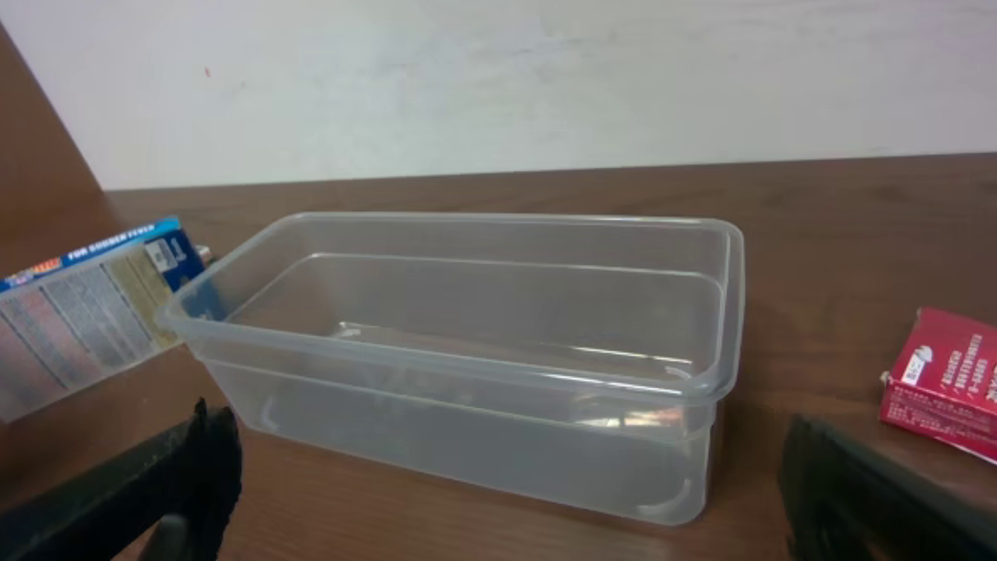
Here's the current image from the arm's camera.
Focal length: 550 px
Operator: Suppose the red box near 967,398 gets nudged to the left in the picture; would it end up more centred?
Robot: yes
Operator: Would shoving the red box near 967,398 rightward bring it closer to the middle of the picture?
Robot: no
